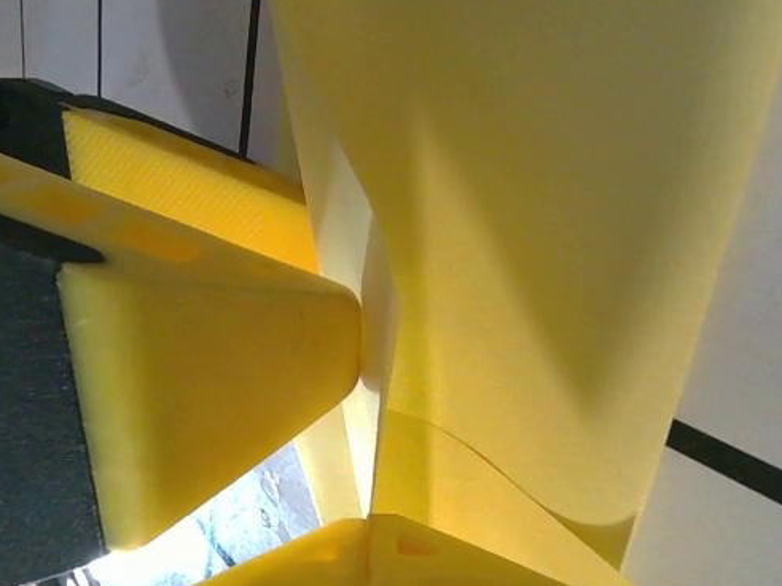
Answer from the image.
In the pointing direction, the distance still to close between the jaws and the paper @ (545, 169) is 2.2 cm.
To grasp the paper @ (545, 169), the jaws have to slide right.
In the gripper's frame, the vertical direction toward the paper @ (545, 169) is up.
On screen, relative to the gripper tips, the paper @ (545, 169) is higher.
